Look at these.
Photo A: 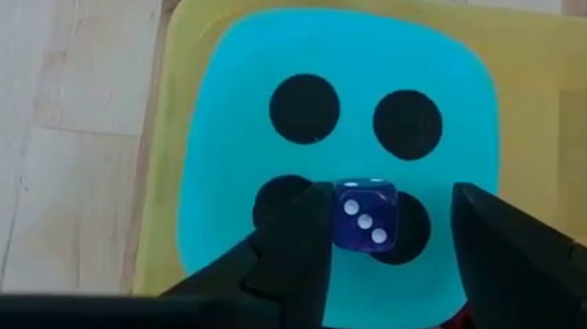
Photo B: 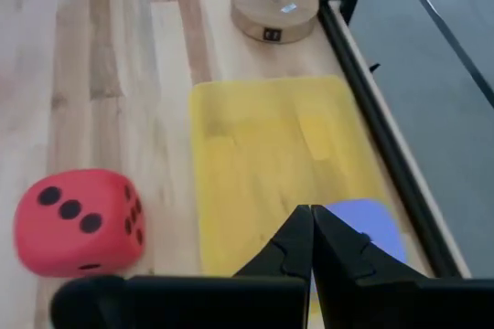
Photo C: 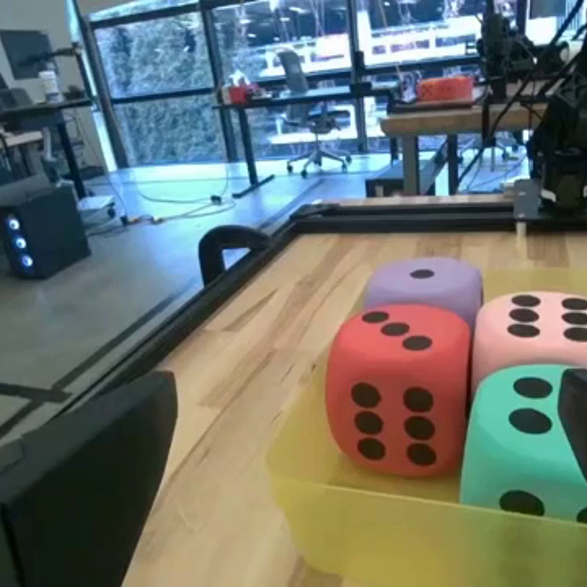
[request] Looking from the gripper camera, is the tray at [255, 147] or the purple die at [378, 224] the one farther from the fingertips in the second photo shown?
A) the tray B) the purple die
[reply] A) the tray
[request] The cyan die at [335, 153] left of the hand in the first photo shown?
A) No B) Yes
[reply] B) Yes
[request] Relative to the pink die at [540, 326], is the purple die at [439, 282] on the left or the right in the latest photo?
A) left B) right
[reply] A) left
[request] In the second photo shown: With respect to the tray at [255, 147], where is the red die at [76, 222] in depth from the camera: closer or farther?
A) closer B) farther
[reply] A) closer
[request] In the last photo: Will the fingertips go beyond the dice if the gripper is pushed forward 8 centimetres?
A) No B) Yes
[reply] A) No
